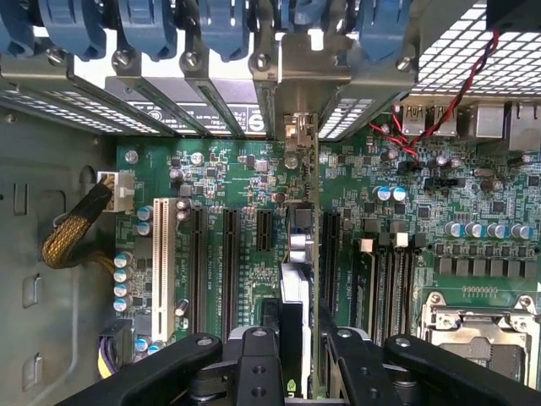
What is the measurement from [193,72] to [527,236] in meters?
0.209

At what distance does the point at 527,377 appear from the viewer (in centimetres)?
20.7

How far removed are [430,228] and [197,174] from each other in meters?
0.148

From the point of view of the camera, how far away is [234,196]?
0.677ft

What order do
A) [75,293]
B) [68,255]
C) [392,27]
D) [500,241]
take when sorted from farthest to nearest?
[500,241] > [75,293] > [68,255] > [392,27]

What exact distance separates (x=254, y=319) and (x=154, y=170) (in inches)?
4.41

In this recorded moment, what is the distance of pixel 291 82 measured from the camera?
0.101 meters

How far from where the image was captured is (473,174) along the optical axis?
0.203 m

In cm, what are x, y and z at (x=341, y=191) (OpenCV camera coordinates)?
(4.3, -0.9, 20.5)

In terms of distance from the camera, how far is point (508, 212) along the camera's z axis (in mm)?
204

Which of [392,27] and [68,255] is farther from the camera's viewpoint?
[68,255]

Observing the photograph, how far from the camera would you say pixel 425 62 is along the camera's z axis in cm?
12.9

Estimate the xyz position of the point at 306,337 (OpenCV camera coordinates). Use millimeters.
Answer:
(14, 53, 134)

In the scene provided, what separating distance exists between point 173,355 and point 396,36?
0.107 meters

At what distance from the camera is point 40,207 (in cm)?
15.6

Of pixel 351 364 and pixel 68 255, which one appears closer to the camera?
pixel 351 364

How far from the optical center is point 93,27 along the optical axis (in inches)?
3.42
